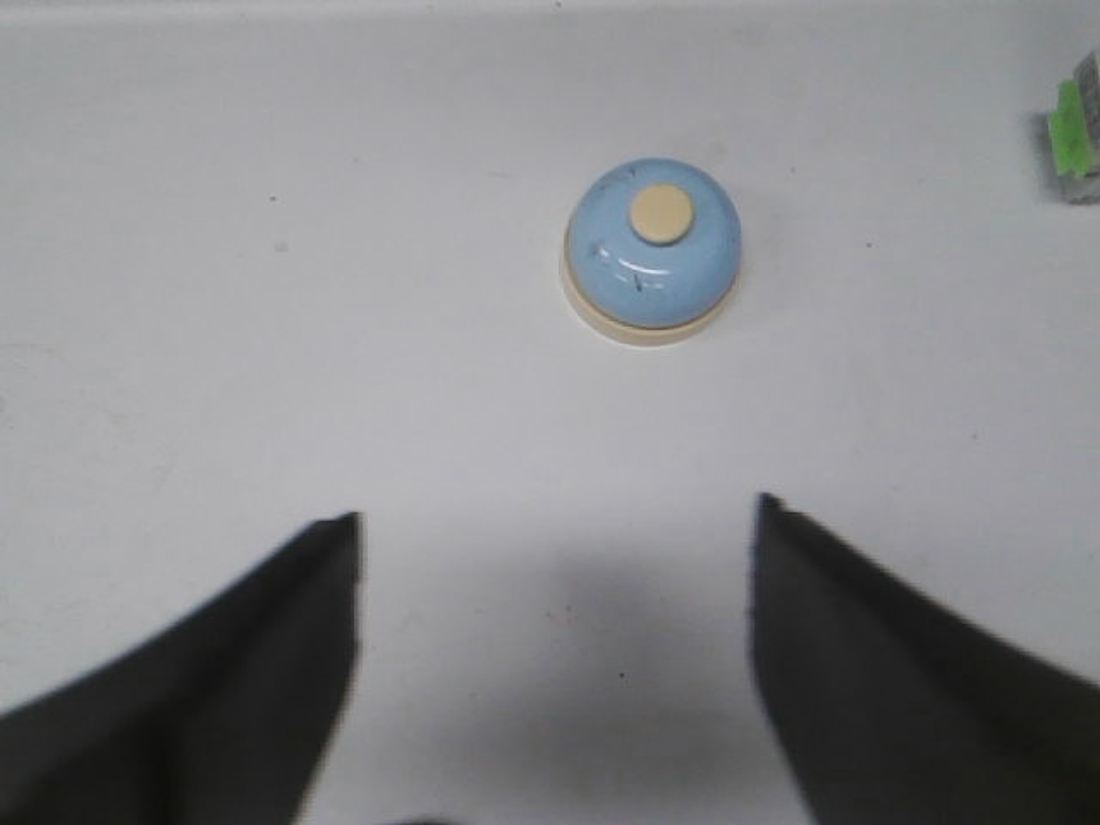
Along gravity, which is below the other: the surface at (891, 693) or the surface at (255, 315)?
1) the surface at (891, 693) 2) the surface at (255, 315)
2
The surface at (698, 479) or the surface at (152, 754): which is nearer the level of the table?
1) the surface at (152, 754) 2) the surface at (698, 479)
2
